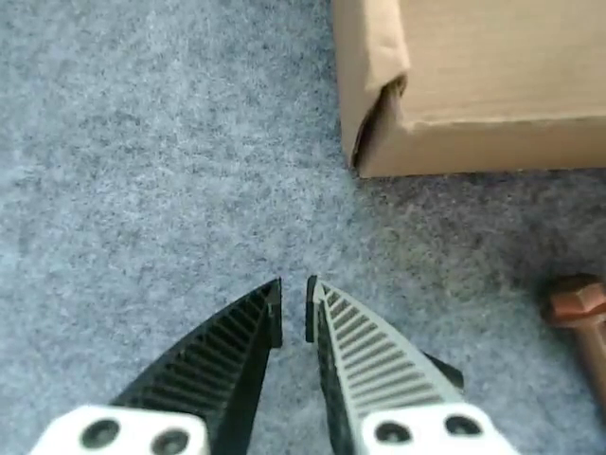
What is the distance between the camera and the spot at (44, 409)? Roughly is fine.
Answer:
5 inches
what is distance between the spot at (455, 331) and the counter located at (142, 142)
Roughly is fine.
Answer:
4 inches
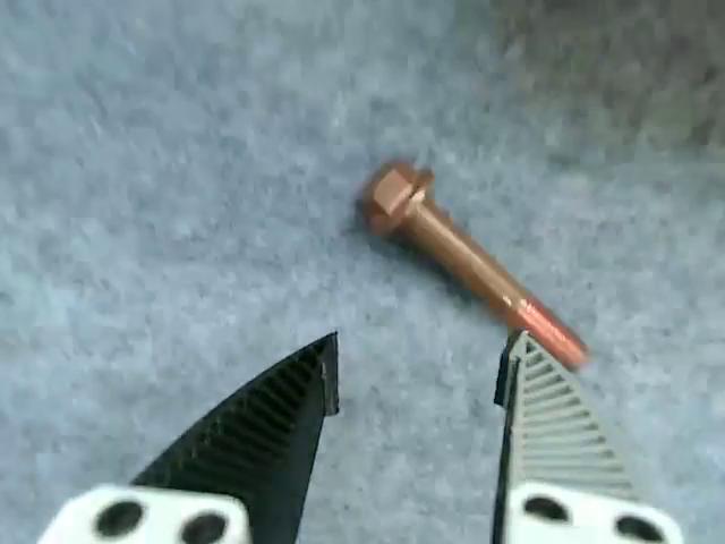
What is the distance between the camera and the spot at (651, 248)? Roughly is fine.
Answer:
5 inches
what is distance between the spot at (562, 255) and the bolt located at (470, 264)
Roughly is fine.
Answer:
1 inch
